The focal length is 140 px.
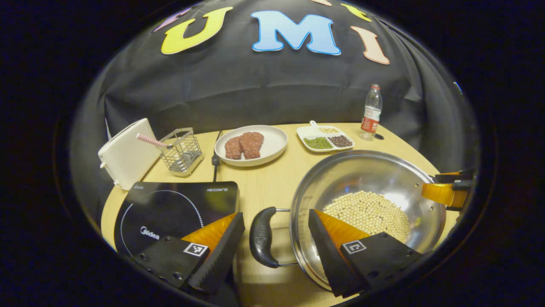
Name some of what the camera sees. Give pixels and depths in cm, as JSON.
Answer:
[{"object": "induction cooktop", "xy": [170, 209], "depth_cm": 16.1}]

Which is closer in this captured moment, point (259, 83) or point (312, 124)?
point (259, 83)

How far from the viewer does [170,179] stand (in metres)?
0.307

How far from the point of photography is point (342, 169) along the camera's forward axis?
21.9 centimetres

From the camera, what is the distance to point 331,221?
113 mm

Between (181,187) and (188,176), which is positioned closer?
(181,187)

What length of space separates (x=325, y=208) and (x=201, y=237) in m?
0.189

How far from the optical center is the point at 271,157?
0.327 metres

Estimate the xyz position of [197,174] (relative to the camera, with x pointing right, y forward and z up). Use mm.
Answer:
(-201, 325, -57)

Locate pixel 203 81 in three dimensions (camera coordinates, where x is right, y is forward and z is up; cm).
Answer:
(-26.8, 40.8, 33.0)

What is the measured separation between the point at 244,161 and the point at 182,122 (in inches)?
16.56

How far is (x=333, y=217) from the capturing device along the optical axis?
0.393ft

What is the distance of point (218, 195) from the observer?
19.5cm

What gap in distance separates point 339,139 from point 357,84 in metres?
0.350

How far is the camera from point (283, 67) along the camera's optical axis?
0.414 meters

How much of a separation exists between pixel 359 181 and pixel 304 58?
518 millimetres

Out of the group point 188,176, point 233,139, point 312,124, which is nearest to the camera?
point 188,176

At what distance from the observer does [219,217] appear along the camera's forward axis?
6.33 inches
